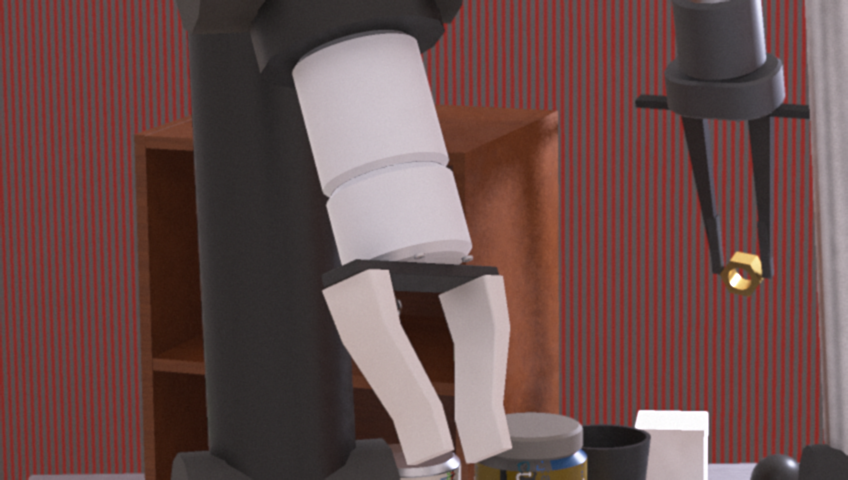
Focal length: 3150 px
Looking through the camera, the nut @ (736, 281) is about 7ft away.
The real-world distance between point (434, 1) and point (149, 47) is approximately 12ft.
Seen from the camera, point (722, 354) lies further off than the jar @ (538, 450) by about 10ft.
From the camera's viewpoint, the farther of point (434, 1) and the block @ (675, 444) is the block @ (675, 444).
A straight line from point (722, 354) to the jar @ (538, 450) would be 10ft long.
